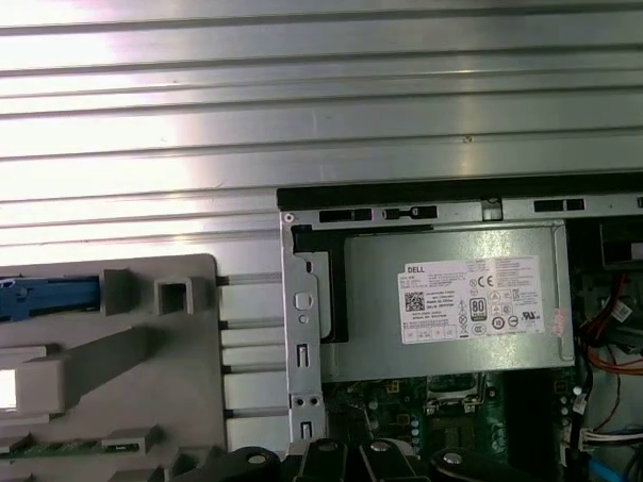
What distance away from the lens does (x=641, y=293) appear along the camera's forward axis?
37.3 centimetres

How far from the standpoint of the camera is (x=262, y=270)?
0.378 m

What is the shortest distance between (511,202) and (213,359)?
0.900 ft

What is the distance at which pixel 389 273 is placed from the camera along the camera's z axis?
0.222 metres

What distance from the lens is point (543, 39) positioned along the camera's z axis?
1.298ft

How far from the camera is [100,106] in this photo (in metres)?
0.383

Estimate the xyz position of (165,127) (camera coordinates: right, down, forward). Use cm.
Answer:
(-14.2, -10.3, 38.3)

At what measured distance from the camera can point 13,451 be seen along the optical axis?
33.9 centimetres

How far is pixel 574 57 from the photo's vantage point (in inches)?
15.56

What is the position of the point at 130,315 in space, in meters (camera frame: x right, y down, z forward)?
(-0.168, 0.066, 0.367)

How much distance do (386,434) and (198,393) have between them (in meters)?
0.167

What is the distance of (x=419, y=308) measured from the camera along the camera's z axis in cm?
22.2

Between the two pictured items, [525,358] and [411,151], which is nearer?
[525,358]

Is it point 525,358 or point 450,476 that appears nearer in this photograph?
point 450,476

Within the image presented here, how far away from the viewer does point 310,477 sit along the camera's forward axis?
0.092 m

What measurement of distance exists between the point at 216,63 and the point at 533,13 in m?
0.300

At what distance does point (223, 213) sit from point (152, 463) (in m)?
0.227

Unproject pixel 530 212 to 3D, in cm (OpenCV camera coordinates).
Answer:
(10.8, -1.5, 21.7)

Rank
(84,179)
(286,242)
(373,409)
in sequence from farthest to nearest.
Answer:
(84,179)
(373,409)
(286,242)

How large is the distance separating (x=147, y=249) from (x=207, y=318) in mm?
83

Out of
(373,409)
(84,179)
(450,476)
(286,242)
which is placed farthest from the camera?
(84,179)

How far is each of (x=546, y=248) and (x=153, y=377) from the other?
1.062 feet

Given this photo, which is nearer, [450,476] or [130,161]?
[450,476]
